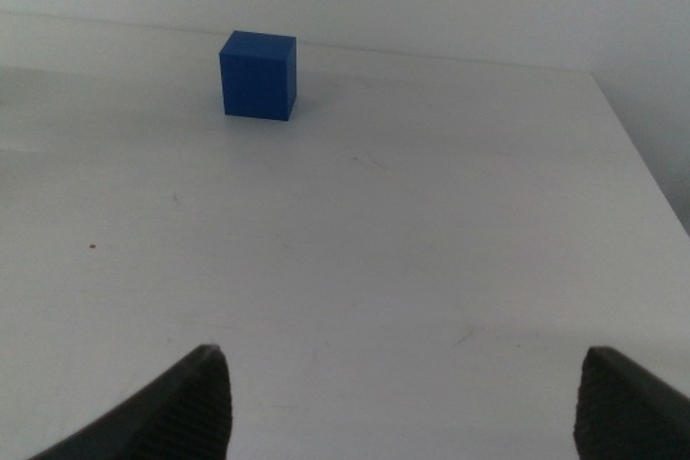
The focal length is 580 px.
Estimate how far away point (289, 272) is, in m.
0.335
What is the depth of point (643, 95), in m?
0.624
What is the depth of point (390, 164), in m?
0.440
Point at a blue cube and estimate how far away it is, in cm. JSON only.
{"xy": [257, 76], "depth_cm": 44.9}
